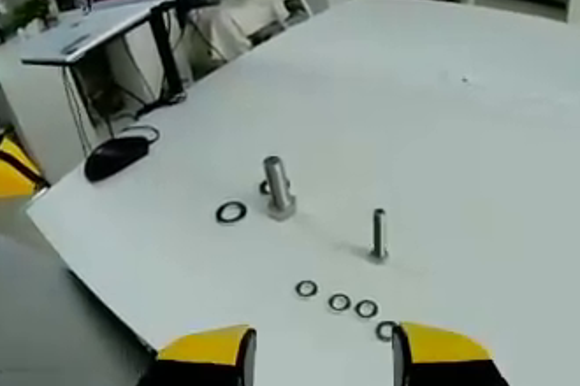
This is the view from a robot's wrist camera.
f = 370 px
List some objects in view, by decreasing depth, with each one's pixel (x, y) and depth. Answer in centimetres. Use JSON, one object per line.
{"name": "black computer mouse", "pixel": [111, 157], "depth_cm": 50.6}
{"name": "metal bolt", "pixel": [282, 202], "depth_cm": 38.2}

